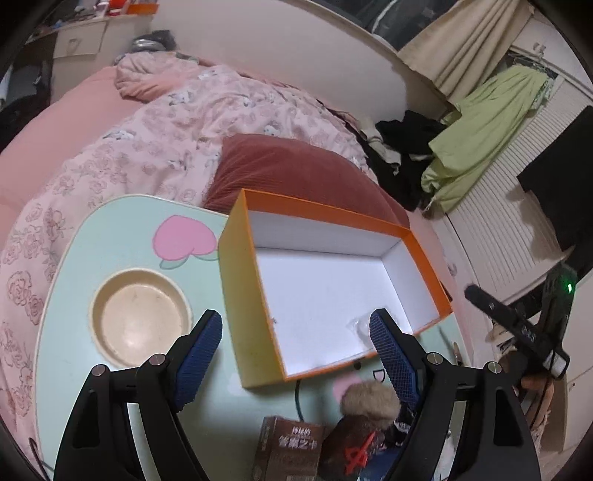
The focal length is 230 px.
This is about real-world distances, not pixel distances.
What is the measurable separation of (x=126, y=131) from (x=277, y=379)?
49.4 cm

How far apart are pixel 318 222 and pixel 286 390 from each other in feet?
0.50

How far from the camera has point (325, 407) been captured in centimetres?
15.4

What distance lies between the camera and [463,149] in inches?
30.43

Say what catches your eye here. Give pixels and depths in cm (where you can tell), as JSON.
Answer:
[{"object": "round beige dish", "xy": [141, 318], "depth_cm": 13.3}, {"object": "small mint-green table", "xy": [111, 236], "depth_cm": 14.4}, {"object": "small clear plastic scrap", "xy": [357, 325]}, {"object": "fur-trimmed hood", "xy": [365, 425], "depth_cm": 13.0}, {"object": "brown card pack", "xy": [289, 451]}, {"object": "dark cable", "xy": [297, 399]}]

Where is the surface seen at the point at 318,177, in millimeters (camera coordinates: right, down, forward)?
(28, -93, 277)

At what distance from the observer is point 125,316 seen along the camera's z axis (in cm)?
12.7

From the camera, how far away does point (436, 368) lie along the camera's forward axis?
0.06 metres

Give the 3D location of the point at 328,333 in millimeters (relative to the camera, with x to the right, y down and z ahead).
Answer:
(30, 77, 201)

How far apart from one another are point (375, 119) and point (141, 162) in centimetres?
133.6

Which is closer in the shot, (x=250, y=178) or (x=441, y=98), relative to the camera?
(x=250, y=178)

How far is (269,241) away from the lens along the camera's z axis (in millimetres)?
215

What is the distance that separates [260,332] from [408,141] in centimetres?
131.3

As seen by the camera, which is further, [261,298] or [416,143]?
[416,143]

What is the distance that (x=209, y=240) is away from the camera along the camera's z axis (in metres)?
0.20

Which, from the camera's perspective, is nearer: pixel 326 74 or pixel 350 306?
pixel 350 306

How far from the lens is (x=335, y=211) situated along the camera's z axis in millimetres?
211

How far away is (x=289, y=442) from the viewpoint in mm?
106
